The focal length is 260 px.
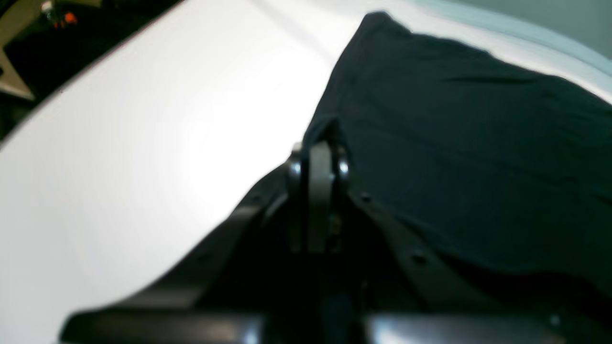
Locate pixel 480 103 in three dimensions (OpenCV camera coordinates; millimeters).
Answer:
(196, -82, 299)

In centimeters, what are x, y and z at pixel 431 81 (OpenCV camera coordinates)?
(14.7, -11.3, 31.5)

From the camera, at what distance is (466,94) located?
30.7 cm

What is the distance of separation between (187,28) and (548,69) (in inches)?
19.15

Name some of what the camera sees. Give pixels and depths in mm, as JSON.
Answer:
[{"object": "T-shirt", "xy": [478, 143], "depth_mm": 263}]

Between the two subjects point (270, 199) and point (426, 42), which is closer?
point (270, 199)

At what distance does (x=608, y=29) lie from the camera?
1.303 ft

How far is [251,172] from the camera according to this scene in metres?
0.217

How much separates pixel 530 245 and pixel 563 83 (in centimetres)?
26.0

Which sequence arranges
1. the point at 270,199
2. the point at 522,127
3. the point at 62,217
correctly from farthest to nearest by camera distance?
the point at 522,127 > the point at 62,217 > the point at 270,199

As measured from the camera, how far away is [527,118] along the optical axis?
28.9 cm

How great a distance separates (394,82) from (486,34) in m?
0.212

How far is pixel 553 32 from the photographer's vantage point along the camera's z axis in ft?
1.393

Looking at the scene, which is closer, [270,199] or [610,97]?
[270,199]

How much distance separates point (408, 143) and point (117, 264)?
9.98 inches

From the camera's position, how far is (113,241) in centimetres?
17.6

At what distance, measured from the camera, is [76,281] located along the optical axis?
6.31 inches

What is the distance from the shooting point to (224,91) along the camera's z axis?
27.2 cm
